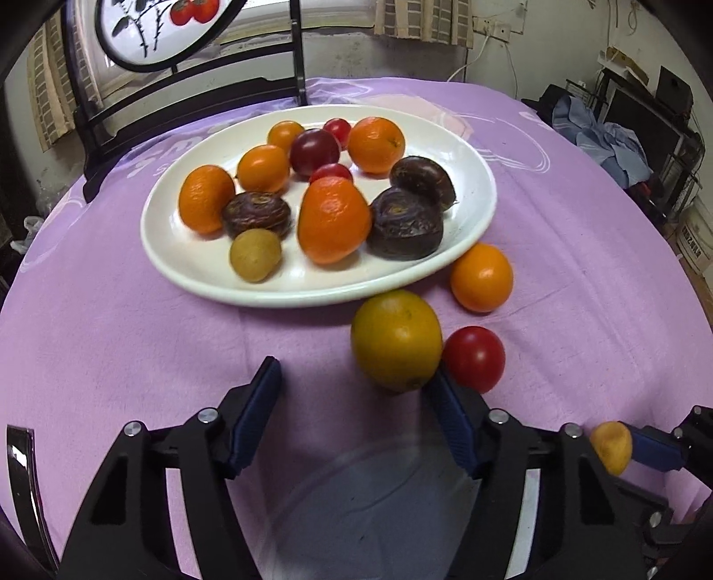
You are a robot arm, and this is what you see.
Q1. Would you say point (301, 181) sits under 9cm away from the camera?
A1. no

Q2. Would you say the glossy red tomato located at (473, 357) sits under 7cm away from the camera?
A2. no

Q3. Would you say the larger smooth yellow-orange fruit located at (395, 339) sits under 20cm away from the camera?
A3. yes

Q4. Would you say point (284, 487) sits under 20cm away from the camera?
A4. yes

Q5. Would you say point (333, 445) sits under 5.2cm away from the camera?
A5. no

